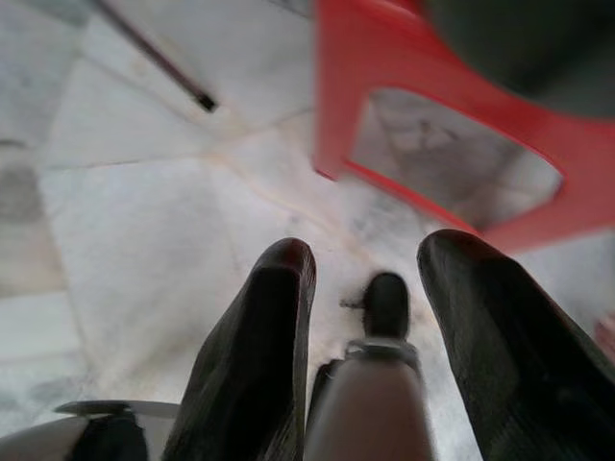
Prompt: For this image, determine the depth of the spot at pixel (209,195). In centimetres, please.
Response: I'd estimate 68.6cm.

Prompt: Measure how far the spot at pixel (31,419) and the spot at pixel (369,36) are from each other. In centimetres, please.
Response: Straight line: 86.2cm.

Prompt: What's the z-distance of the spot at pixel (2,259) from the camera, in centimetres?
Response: Around 73.9cm.

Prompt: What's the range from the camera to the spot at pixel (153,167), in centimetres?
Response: The camera is 70.2cm from the spot at pixel (153,167).

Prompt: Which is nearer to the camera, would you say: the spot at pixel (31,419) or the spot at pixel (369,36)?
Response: Closer: the spot at pixel (369,36)

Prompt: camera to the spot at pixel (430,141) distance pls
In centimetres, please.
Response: It's roughly 64.2cm from the lens.

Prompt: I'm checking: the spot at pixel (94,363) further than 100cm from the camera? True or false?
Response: false

